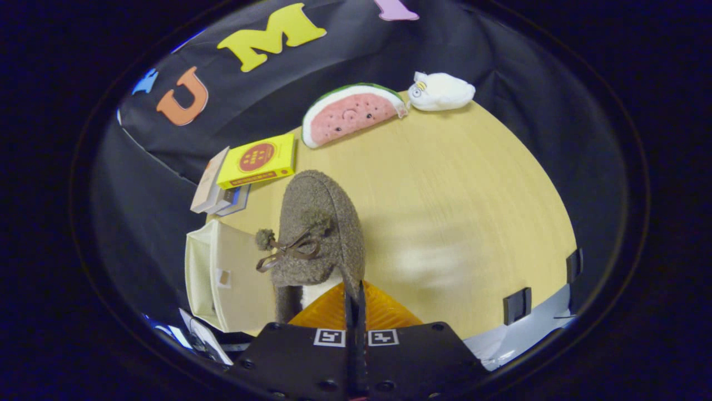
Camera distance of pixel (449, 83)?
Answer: Roughly 32.4 centimeters.
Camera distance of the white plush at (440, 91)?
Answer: Roughly 34.2 centimeters.
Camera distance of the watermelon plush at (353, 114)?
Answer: Roughly 41.0 centimeters.
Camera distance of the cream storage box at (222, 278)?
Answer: Roughly 22.3 centimeters.
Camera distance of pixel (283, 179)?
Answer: Roughly 48.5 centimeters.
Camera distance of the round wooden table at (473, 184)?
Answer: Roughly 31.1 centimeters.
